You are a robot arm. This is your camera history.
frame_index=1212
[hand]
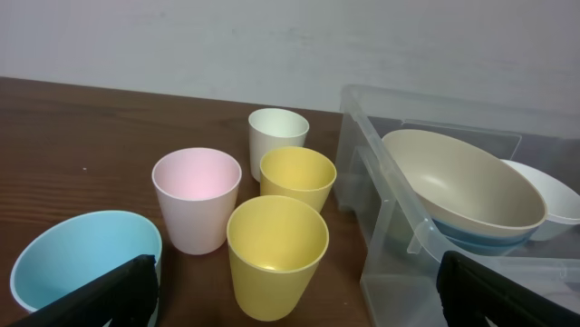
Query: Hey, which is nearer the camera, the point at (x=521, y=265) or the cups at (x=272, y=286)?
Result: The point at (x=521, y=265).
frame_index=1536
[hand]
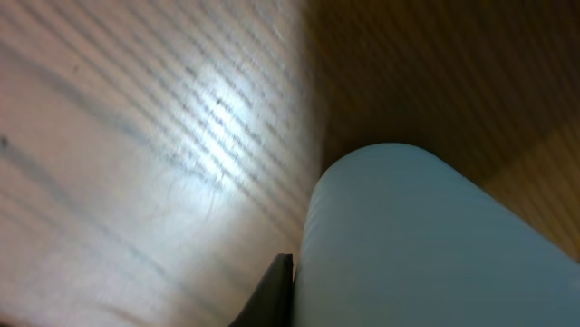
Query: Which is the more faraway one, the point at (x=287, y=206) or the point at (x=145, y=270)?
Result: The point at (x=145, y=270).
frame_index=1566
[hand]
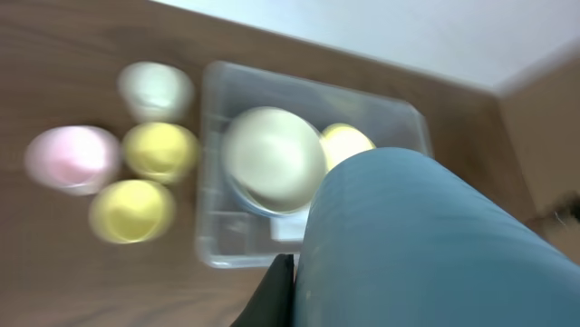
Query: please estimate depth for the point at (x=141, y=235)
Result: 0.354m.
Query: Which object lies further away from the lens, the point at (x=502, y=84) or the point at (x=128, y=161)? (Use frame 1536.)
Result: The point at (x=128, y=161).
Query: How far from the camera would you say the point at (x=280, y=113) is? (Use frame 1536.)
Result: 0.110m.
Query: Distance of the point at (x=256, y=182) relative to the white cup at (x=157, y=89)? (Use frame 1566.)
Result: 0.206m.
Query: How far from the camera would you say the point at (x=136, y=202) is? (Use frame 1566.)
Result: 0.381m.
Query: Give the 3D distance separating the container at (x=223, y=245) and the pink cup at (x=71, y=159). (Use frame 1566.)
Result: 0.235m.
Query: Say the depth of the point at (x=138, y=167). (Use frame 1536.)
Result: 0.126m.
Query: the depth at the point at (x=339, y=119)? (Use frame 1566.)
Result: 0.577m.
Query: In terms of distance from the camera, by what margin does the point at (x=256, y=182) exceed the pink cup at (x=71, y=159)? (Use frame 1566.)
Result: 0.123m.
